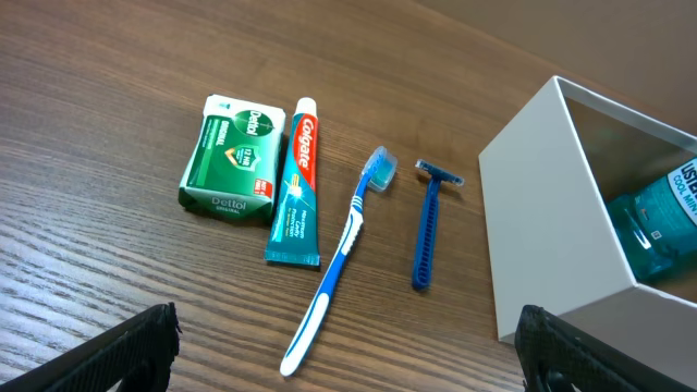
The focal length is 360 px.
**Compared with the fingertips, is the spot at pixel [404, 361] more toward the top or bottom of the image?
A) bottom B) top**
A)

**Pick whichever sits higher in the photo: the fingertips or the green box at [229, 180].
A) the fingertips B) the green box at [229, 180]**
B)

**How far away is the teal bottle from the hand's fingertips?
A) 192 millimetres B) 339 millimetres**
B)

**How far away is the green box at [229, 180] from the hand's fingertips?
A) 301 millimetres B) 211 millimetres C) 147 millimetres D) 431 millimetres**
C)

